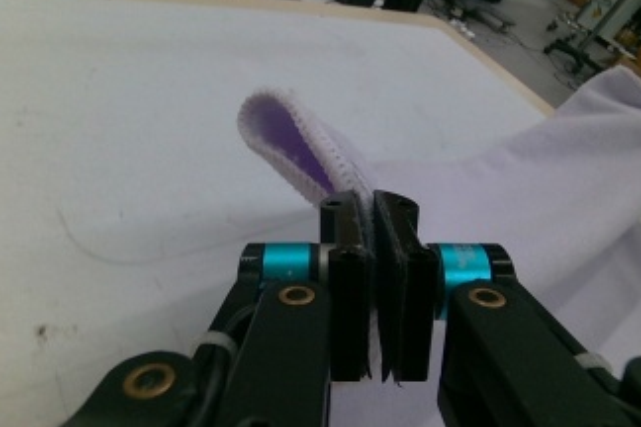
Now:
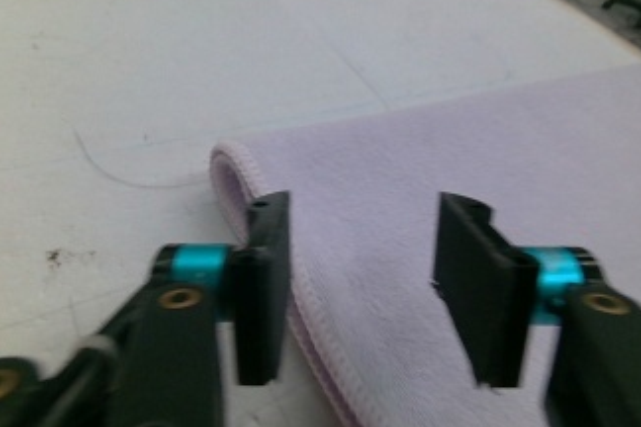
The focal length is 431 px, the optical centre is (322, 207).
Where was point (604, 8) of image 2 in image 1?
[545, 53]
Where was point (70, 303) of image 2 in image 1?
[56, 375]
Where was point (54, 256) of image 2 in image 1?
[41, 331]
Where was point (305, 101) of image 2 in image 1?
[263, 176]
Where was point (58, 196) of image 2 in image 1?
[44, 274]
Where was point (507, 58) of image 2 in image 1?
[443, 129]
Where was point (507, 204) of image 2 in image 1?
hidden
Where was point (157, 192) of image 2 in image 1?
[131, 268]
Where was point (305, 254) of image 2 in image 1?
hidden
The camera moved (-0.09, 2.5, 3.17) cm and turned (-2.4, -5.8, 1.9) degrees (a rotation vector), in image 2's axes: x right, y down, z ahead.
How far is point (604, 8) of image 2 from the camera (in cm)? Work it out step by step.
In image 1: (545, 53)
Lens distortion: small
Corrected for the turn = (545, 53) rotated by (2.4, 5.8, -1.9) degrees = (602, 13)
Disparity in y = 13 − 8 = 5 px, too small to triangulate
Estimated depth ≈ 295.0 cm
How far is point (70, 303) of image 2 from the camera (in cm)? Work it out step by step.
In image 1: (56, 375)
Lens distortion: small
Corrected for the turn = (56, 375) rotated by (2.4, 5.8, -1.9) degrees = (121, 354)
Disparity in x = 121 − 70 = 51 px
Pixels from centre = 121 − 322 = -201 px
Depth = (focal length × move right − pixels from centre × move ahead) ÷ disparity = (431 × (-0.09) − (-201) × 3.17) ÷ 51 = (-38.79 − (-637.17)) ÷ 51 = 598.38 ÷ 51 = 11.7 cm
